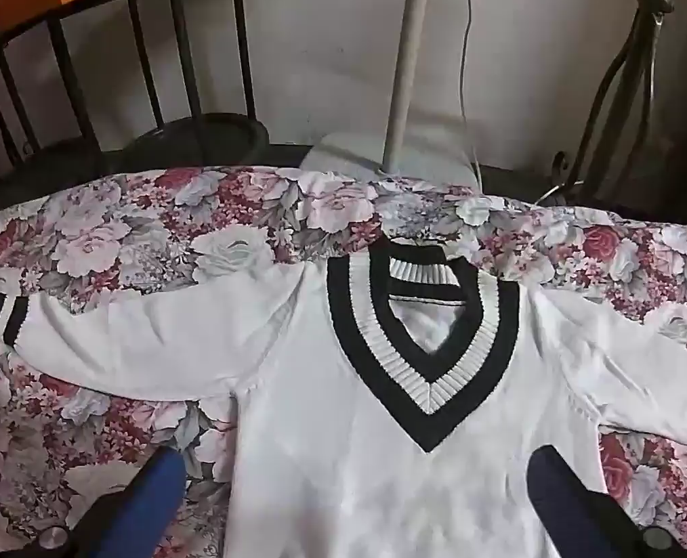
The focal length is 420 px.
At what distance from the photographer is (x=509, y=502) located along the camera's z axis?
298 millimetres

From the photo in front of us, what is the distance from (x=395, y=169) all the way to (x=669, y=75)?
649 millimetres

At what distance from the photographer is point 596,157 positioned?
618mm

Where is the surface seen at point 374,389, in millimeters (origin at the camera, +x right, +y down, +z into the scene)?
(29, 103, 382)

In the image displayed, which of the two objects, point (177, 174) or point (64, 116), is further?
point (64, 116)

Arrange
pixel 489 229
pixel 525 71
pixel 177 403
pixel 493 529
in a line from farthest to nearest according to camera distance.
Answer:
pixel 525 71 > pixel 489 229 > pixel 177 403 > pixel 493 529

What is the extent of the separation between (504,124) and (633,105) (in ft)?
1.11

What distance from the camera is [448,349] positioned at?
15.84 inches

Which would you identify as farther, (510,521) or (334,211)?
(334,211)

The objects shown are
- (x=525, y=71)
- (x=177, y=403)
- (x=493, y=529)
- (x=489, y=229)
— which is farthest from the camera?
(x=525, y=71)

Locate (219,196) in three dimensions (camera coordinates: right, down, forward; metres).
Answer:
(-0.159, -0.110, 0.520)

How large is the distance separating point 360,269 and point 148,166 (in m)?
0.59

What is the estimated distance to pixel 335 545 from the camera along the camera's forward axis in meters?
0.28

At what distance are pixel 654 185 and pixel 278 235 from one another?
824 mm

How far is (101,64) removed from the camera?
31.83 inches

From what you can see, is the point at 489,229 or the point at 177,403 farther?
the point at 489,229

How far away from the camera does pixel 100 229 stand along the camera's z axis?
48.2cm

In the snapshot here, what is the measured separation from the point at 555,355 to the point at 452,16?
658 millimetres

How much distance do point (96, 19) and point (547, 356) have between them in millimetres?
1110

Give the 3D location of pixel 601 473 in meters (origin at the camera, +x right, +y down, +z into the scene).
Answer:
(0.242, 0.173, 0.304)

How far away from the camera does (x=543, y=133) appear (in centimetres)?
82.3

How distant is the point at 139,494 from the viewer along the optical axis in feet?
0.26

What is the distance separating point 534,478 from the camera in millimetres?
97
